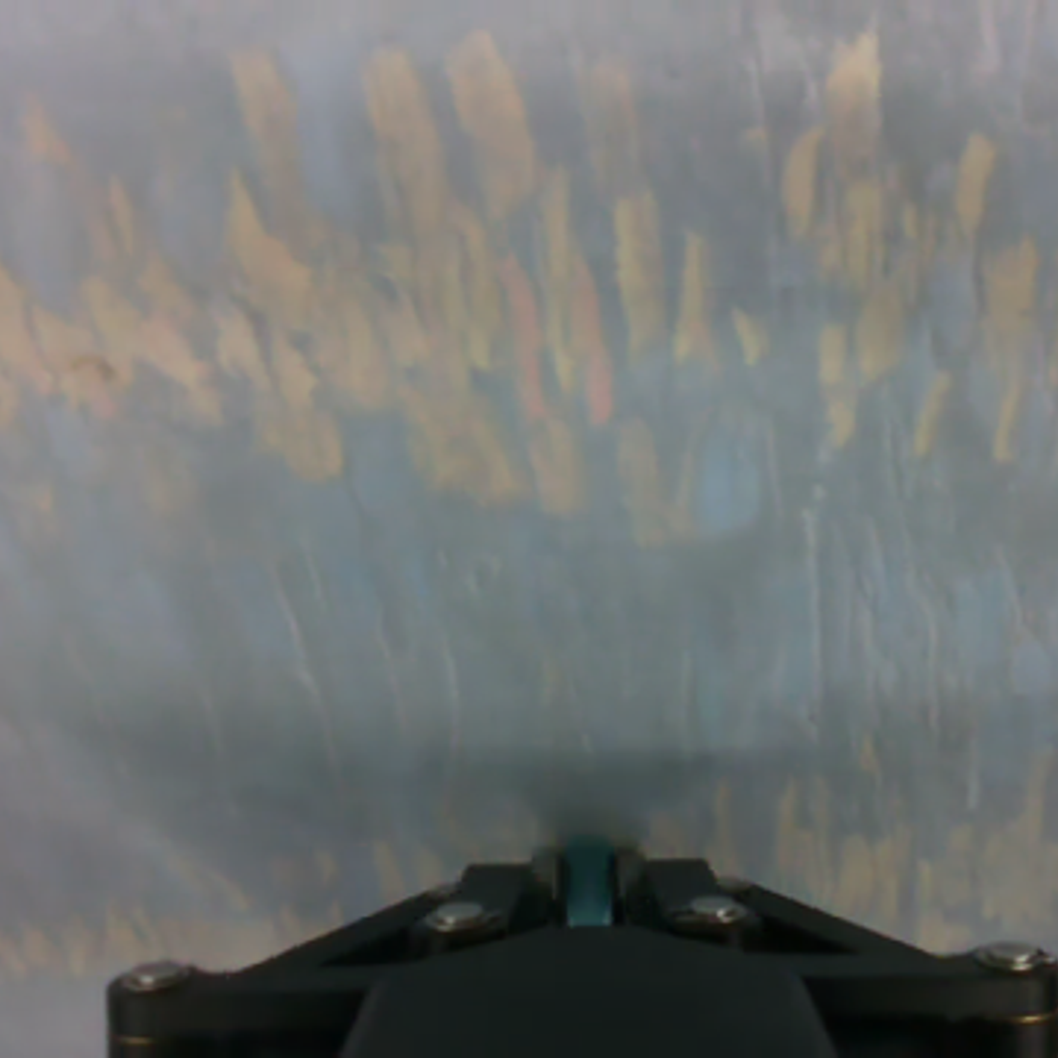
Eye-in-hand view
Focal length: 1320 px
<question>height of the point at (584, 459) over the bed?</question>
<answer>The point at (584, 459) is 0.0 cm above the bed.</answer>
